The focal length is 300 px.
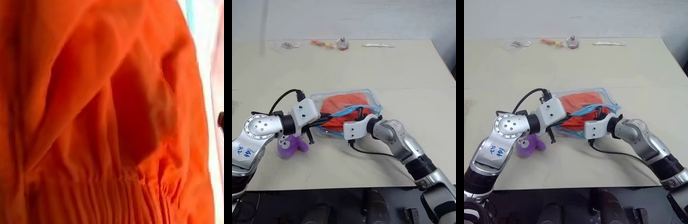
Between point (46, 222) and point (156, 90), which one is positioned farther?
point (156, 90)

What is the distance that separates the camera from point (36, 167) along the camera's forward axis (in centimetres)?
8.1

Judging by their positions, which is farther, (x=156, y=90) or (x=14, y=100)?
(x=156, y=90)

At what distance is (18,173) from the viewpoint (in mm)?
79

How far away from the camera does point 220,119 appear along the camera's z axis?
0.121 m

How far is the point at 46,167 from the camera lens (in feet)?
0.268

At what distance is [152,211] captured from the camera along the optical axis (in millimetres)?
93

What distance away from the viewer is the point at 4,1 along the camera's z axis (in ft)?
0.260

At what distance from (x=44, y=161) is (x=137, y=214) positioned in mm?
32

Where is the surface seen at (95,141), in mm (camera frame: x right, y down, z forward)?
(-5, 9, 90)

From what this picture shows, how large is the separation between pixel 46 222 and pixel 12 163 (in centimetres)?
1.8

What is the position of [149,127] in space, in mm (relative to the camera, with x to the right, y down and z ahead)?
(13, 5, 105)

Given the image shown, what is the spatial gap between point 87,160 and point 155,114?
0.106ft

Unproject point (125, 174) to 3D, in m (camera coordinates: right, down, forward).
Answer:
(0.004, 0.019, 0.094)

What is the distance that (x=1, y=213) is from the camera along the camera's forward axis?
0.256ft

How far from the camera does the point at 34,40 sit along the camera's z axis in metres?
0.076

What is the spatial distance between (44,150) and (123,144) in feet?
0.100

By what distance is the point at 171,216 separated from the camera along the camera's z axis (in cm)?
10.7

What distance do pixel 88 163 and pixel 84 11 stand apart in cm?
4.4
